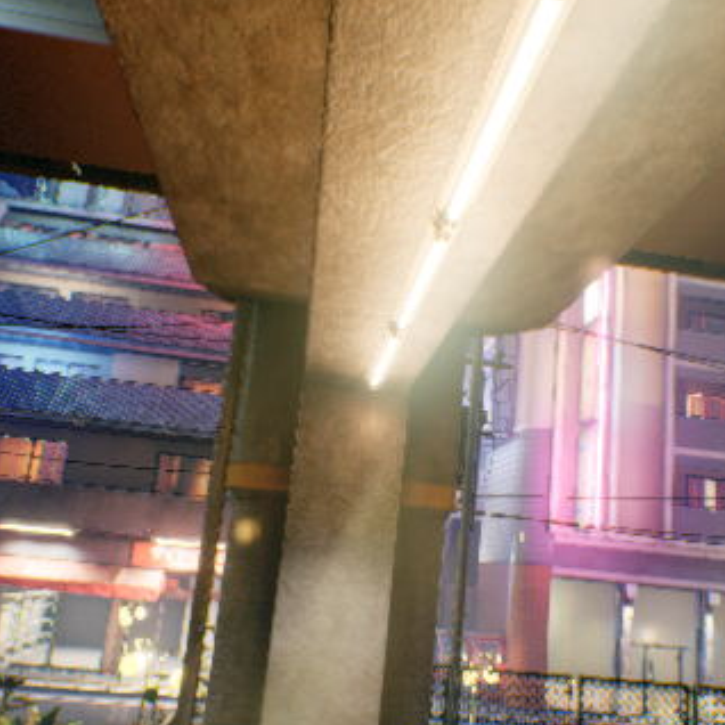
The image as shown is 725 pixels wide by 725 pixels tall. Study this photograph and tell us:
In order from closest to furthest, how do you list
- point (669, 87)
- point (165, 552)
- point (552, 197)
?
point (669, 87)
point (552, 197)
point (165, 552)

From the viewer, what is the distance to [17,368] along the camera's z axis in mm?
23665

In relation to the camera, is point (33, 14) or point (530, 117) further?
point (33, 14)

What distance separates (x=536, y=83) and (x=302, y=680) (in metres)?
7.89

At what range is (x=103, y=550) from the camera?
22248mm

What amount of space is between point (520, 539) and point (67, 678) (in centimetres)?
1435

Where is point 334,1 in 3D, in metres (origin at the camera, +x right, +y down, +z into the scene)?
(-0.12, -1.68, 3.58)

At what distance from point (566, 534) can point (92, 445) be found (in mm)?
15496

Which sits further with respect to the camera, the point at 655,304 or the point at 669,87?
the point at 655,304

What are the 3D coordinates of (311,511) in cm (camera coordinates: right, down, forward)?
(-67, 206, 982)

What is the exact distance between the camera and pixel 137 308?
28772mm

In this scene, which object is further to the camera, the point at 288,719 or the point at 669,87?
the point at 288,719

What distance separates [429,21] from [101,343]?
2322 centimetres

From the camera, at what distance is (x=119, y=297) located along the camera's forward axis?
2894cm

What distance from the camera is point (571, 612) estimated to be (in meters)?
30.1

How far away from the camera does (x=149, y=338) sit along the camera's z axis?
2535 centimetres

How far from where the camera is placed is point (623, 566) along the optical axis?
23371mm

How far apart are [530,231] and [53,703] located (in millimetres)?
17645

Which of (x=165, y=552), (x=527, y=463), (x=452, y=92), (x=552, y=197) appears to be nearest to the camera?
(x=452, y=92)

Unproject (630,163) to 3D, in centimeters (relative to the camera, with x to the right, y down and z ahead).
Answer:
(205, -150, 560)

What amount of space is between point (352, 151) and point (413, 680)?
24.9 feet

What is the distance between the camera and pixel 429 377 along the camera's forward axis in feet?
35.5

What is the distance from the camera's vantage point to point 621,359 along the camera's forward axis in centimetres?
2531
